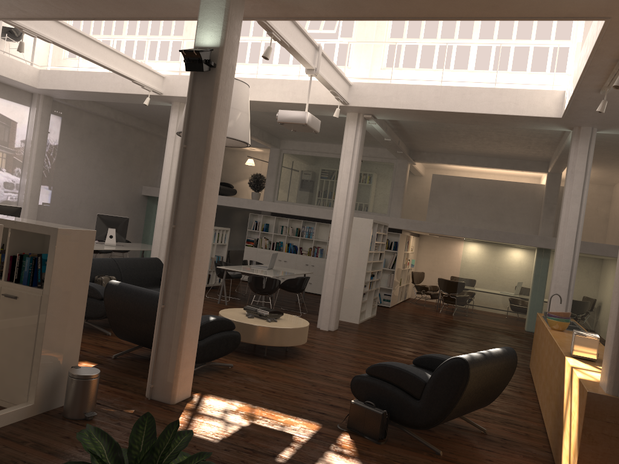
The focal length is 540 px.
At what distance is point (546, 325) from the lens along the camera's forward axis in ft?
30.0

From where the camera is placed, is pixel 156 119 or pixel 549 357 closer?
pixel 549 357

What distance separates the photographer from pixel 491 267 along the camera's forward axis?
16.7 m

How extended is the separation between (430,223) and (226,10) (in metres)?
12.0

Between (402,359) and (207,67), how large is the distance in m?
6.75

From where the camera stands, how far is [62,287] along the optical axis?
5.54 m

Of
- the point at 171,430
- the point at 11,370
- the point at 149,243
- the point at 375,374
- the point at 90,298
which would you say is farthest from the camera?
the point at 149,243

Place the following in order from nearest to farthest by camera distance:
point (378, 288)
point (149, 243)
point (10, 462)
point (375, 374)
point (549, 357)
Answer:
point (10, 462)
point (375, 374)
point (549, 357)
point (378, 288)
point (149, 243)

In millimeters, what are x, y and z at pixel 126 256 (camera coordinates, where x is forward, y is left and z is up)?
(20330, 6935, -928)

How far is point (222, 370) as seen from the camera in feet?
26.0

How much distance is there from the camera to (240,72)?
44.8 ft

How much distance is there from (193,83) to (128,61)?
655cm

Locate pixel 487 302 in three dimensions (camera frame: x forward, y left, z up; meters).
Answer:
(16.67, -5.54, -2.21)

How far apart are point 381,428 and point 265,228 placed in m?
13.8

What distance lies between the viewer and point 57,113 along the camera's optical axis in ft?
53.8

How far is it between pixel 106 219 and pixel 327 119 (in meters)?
7.00

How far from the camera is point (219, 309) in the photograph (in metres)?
13.0

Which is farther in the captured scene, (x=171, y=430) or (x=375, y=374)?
(x=375, y=374)

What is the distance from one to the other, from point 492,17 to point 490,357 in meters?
3.94

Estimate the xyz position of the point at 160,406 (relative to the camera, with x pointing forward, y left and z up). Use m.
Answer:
(6.13, 1.70, -2.00)

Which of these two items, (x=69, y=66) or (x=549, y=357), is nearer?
(x=549, y=357)

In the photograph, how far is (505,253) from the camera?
16540 millimetres

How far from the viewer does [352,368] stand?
359 inches
